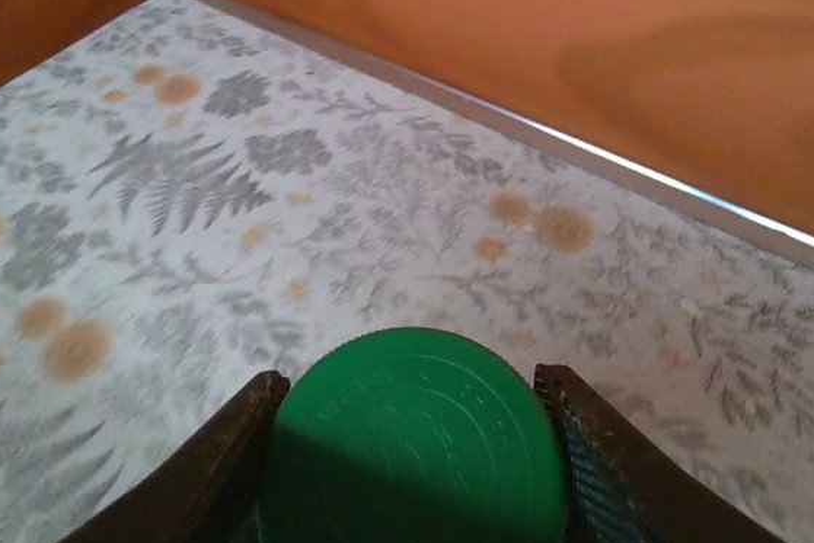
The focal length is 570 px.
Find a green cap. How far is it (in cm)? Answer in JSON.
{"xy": [414, 441], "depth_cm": 7.1}
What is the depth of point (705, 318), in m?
0.35
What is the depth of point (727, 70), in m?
0.37
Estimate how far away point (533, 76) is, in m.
0.47
